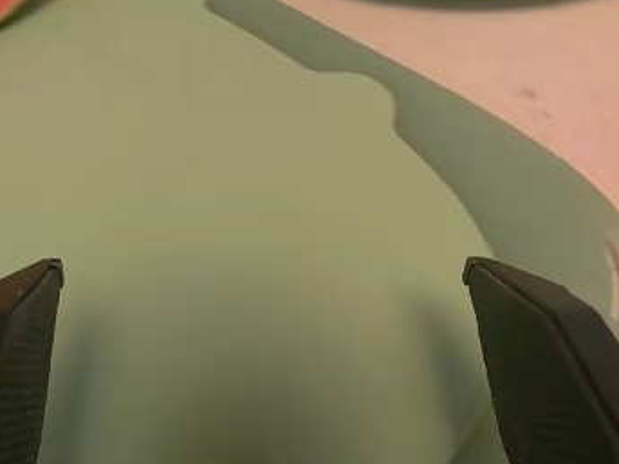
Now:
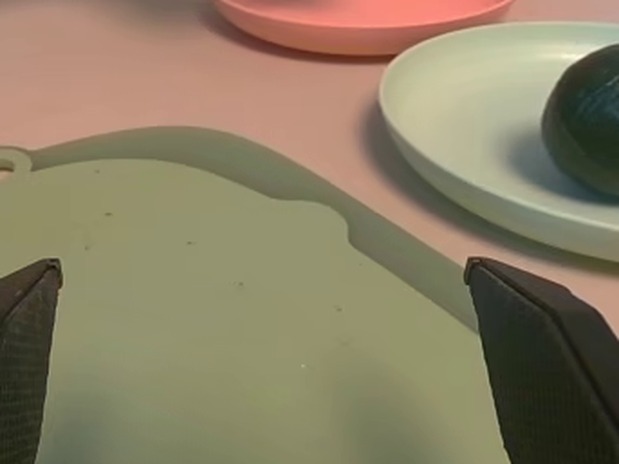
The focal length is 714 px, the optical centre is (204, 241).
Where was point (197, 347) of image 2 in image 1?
[54, 107]
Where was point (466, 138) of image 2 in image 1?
out of view
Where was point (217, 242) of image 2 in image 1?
[85, 22]
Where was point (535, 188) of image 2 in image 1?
out of view
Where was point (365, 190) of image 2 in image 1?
out of view
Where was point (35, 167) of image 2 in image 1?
out of view
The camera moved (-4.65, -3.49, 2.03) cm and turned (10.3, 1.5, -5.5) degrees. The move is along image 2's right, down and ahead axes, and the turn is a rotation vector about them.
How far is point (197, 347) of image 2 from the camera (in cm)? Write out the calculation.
Same point in image 1: (54, 107)
Lens distortion: small
Corrected for the turn = (54, 107) rotated by (-10.3, -1.5, 5.5) degrees = (45, 222)
Parallax in x = 45 - 197 = -152 px
Pixels from centre = 45 - 204 = -159 px
Depth = (focal length * move right - pixels from centre * move ahead) / parallax = (714 * (-4.65) - (-159) * 2.03) / (-152) = (-3320.1 - (-322.77)) / (-152) = -2997.33 / (-152) = 19.7 cm
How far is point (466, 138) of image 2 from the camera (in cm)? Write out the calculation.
Same point in image 1: out of view, so can't triangulate
Depth by eye: about 27.6 cm
